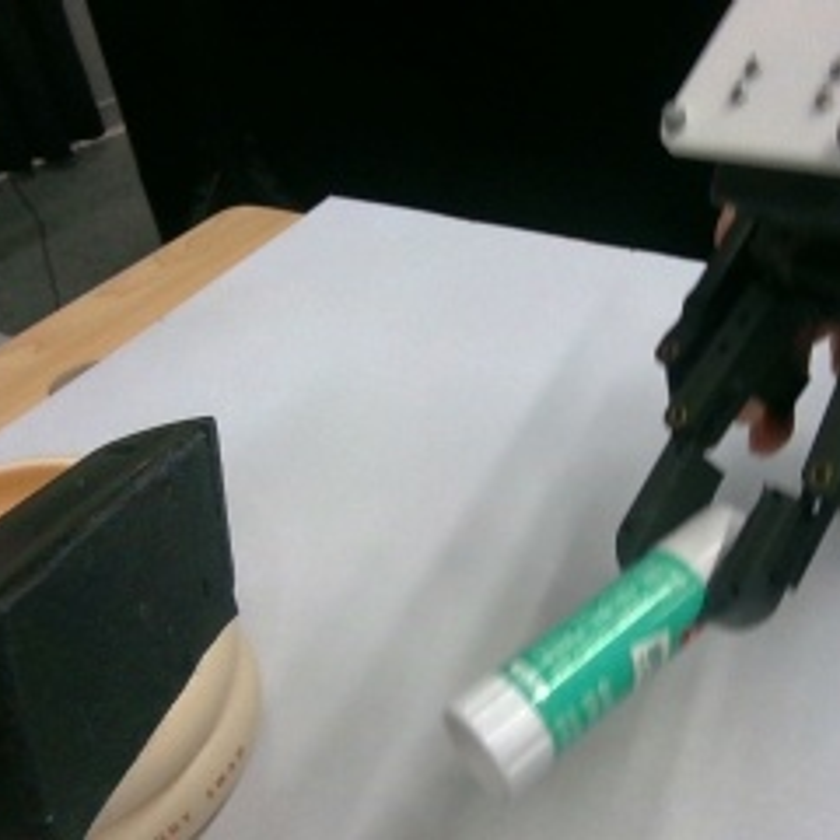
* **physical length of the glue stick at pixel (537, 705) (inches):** 3.1
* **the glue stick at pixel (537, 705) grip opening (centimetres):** 2.2
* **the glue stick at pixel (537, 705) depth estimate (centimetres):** 17.5
